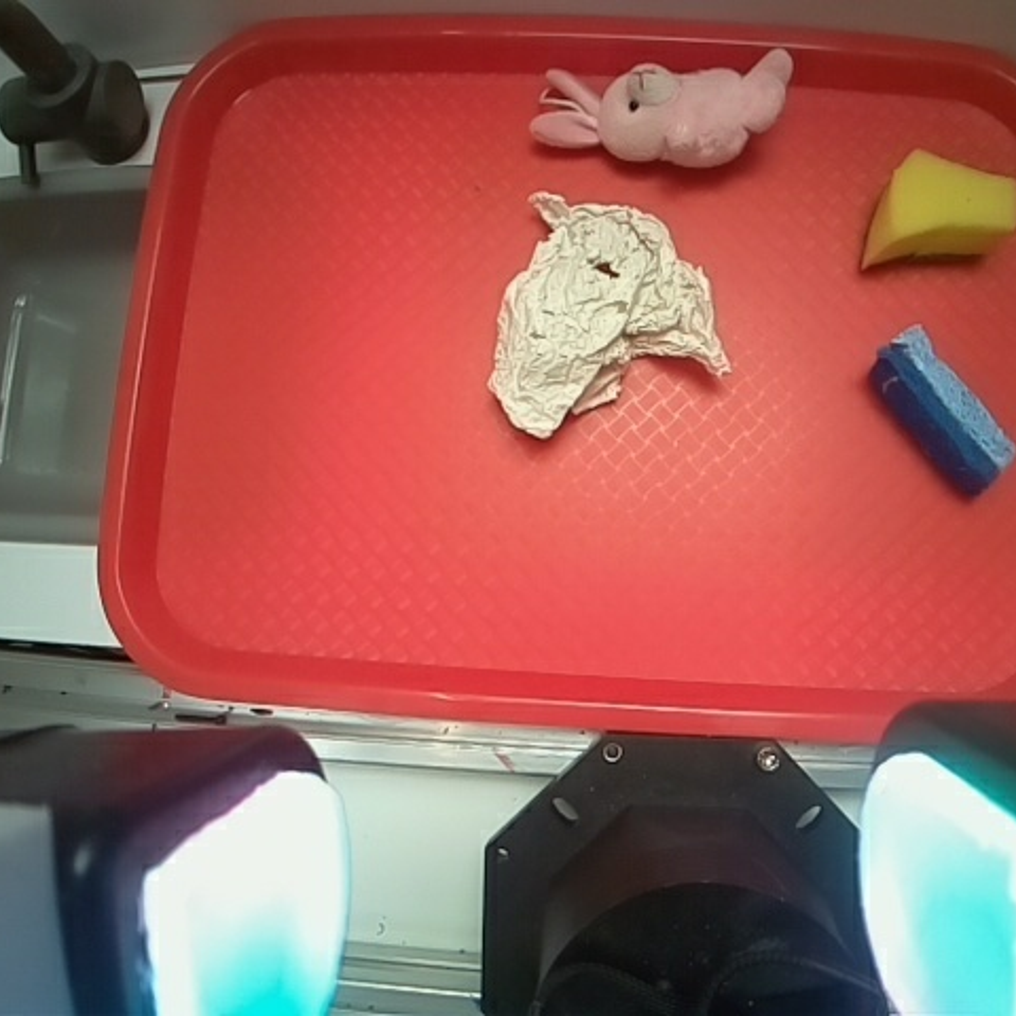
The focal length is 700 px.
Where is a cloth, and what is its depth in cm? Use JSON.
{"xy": [595, 314], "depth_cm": 26.1}
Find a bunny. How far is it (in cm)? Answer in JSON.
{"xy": [672, 111], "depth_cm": 27.2}
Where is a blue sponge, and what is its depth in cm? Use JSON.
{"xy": [945, 409], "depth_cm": 26.1}
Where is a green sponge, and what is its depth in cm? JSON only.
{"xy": [940, 210], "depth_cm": 26.6}
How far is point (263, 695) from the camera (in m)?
0.269
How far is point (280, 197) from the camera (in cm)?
29.6
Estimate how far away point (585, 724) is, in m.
0.263
